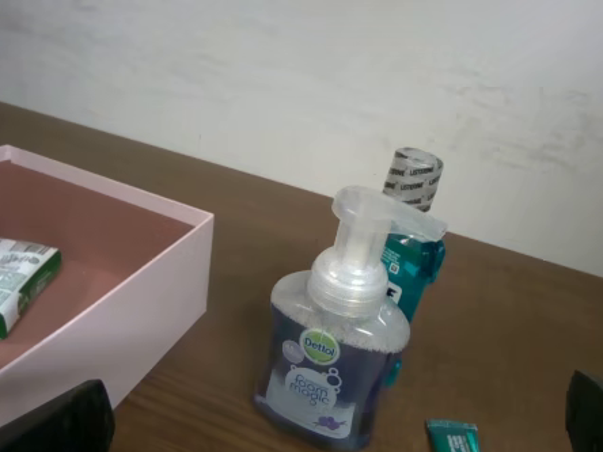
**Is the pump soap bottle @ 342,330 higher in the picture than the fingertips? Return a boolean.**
True.

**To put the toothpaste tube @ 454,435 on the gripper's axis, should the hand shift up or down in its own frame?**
In the tool frame, pointing straight at the toothpaste tube @ 454,435 requires the gripper to move down.

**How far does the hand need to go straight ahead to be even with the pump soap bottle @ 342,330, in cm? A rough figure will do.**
Estimated 12cm.

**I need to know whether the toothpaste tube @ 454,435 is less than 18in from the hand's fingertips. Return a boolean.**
True

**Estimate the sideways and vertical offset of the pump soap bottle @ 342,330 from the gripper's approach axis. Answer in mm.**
It's 10mm right and 70mm down in the gripper's frame.

